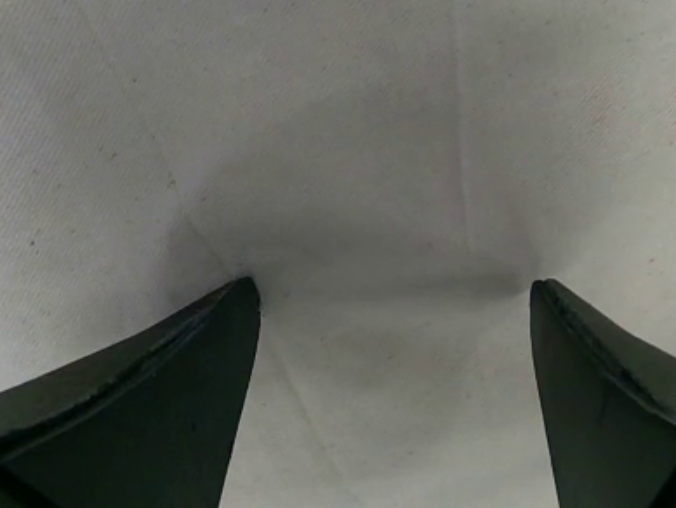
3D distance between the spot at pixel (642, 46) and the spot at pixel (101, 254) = 0.12 m.
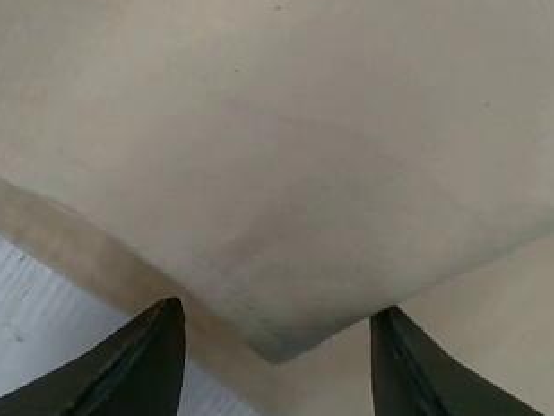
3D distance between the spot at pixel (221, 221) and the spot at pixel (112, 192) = 0.03 m.
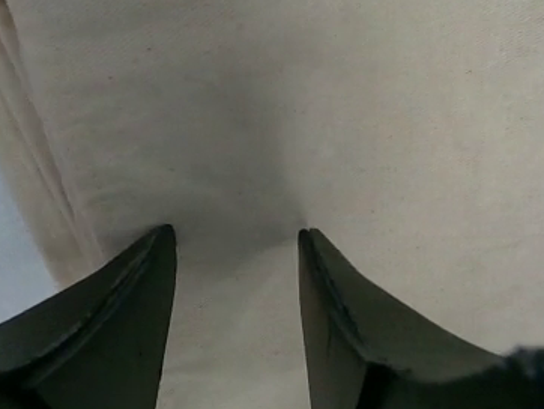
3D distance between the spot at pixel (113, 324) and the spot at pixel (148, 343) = 0.03 m.
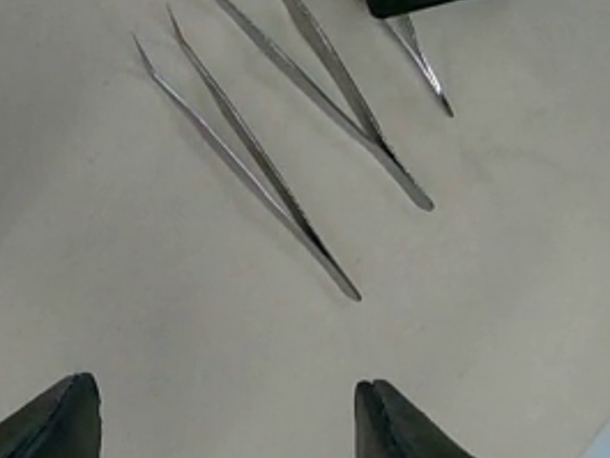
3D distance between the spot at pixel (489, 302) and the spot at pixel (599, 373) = 0.06 m.
